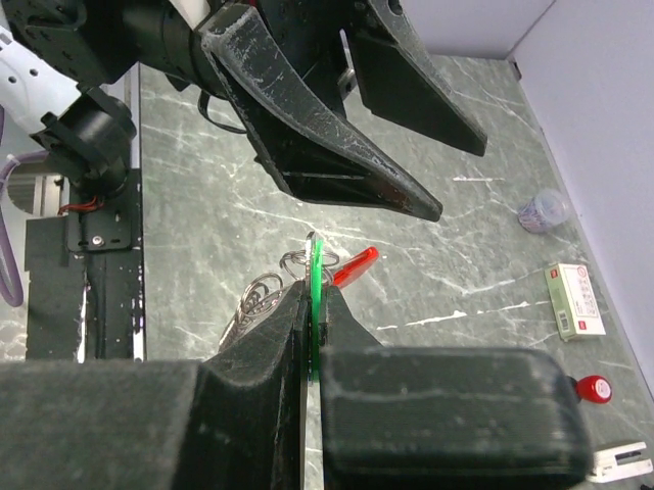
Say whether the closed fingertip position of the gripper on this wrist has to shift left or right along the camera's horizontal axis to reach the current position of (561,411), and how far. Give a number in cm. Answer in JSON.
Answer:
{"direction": "right", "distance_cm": 2.1}

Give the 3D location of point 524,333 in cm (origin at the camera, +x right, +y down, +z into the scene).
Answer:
(28.7, 13.8, 60.3)

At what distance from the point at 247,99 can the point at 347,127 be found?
4.3 cm

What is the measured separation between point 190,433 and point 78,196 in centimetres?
56.1

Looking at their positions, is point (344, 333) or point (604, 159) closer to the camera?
point (344, 333)

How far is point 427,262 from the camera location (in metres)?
0.603

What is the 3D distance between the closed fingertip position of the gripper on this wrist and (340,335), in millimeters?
58

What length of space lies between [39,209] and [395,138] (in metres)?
0.520

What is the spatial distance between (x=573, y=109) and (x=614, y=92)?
3.09 inches

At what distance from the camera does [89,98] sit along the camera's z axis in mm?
386

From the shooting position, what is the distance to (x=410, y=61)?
0.184 meters

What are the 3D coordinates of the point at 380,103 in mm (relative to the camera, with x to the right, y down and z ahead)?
(25, -77, 222)

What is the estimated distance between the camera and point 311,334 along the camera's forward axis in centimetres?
9.5

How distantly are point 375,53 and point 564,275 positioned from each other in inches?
22.04

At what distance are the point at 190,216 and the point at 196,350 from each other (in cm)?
17.5

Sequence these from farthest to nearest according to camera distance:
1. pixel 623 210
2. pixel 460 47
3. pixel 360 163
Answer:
pixel 460 47 → pixel 623 210 → pixel 360 163

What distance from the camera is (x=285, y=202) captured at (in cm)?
57.9

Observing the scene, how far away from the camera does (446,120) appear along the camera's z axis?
0.657ft

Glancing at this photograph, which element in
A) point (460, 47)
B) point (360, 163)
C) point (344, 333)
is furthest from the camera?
point (460, 47)

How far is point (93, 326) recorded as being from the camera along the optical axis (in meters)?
0.454

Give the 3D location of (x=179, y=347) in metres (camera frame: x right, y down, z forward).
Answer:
(-0.183, 0.125, 0.472)

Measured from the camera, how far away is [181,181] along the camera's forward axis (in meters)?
0.550

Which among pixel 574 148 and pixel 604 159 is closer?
pixel 604 159

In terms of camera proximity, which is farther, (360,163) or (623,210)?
(623,210)

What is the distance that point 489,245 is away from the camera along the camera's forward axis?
0.645 metres

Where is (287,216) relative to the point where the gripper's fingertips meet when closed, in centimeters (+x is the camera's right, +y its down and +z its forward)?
(-6.4, -5.3, 42.2)

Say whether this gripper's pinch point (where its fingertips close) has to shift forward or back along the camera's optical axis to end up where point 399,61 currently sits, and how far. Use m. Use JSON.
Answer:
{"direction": "forward", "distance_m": 0.037}
